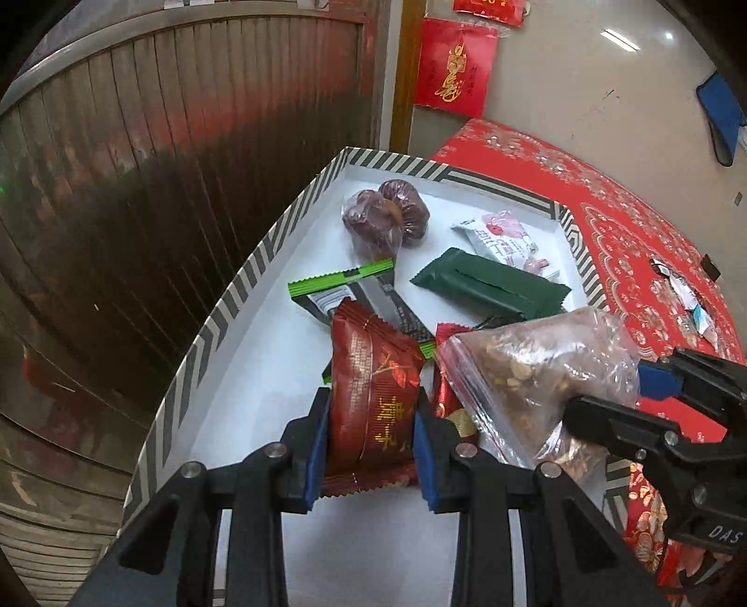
is the dark red snack packet at pixel (377, 363) thinner than 0.05 meters across
Return a boolean.
true

For the log: distance between the dark red snack packet at pixel (377, 363) and the dark green packet at pixel (486, 285)? Measure in m. Leave out the unit.
0.092

depth of the dark red snack packet at pixel (377, 363)
Measure in m. Leave out the unit.
0.105

